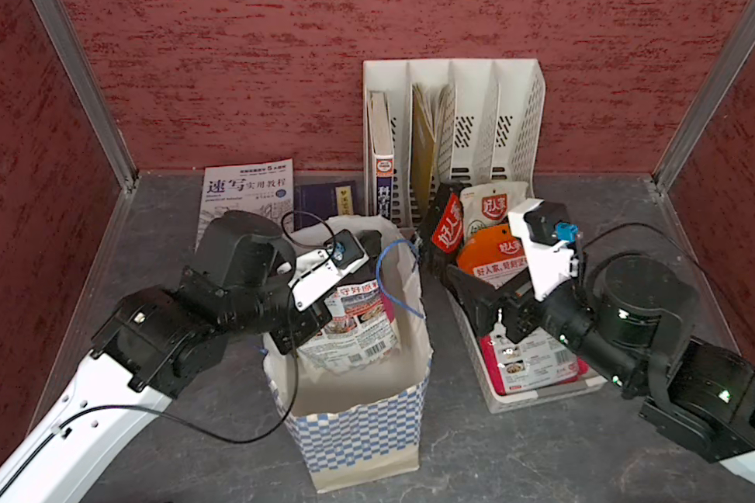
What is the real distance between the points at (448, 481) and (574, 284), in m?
0.444
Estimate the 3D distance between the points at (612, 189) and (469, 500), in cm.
73.4
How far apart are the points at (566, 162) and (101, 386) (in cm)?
107.7
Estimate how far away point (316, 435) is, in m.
0.647
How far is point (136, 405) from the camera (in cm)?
42.3
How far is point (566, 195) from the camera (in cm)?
121.5
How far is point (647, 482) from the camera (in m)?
0.837
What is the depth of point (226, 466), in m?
0.843
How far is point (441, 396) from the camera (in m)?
0.920
